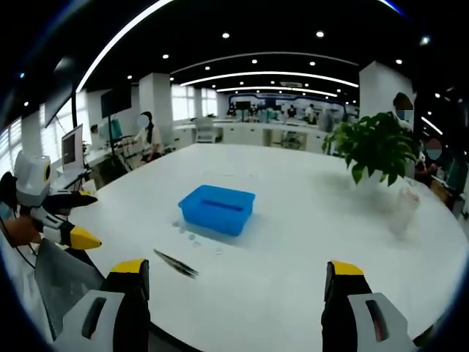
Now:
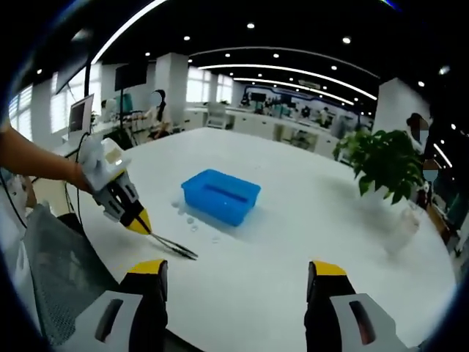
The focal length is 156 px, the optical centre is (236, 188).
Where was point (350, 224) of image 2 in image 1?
[350, 214]
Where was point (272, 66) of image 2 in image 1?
[252, 72]
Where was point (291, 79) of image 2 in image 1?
[272, 82]
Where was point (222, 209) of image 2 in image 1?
[220, 221]
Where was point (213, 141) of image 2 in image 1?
[204, 156]
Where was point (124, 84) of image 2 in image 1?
[110, 110]
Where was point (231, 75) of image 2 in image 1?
[213, 87]
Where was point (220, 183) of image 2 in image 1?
[215, 197]
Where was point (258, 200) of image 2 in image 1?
[254, 207]
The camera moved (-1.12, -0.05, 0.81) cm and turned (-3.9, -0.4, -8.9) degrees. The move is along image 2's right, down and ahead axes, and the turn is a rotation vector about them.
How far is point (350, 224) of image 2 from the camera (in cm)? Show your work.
Match in image 1: (350, 214)
Lens distortion: too large to triangulate
Estimated depth: about 37.4 cm
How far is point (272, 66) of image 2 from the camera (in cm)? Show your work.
Match in image 1: (252, 72)
Lens distortion: too large to triangulate
Estimated depth: about 347.6 cm
